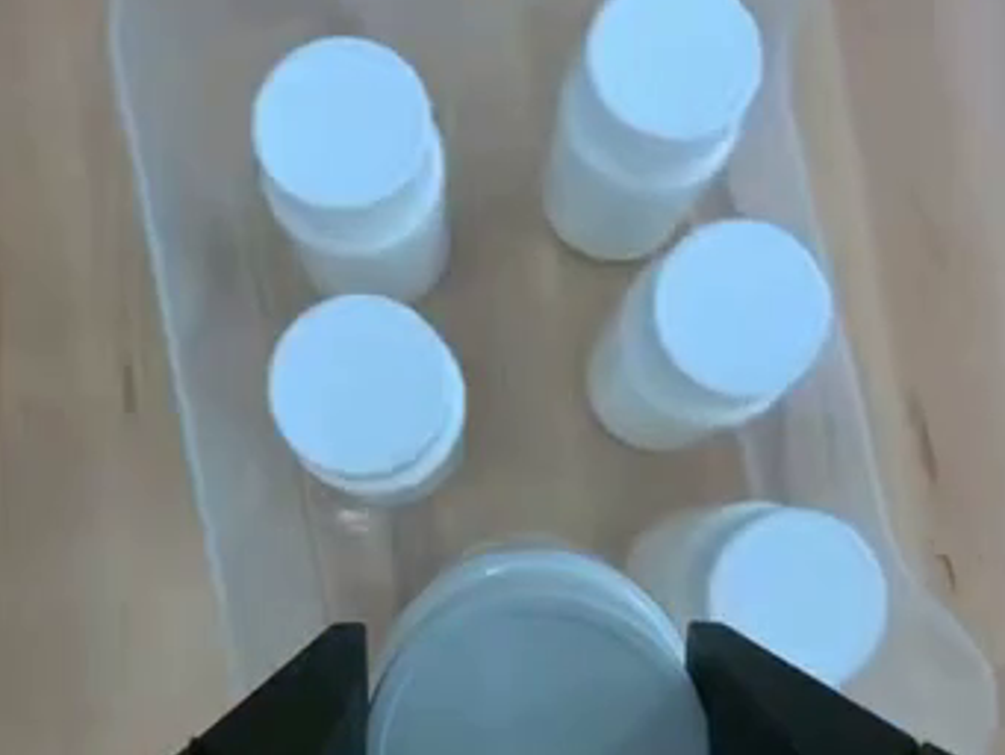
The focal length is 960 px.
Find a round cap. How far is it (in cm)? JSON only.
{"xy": [340, 104], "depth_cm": 19.1}
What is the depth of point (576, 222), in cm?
24.6
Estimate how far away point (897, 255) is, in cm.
26.5
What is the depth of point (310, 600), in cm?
25.8
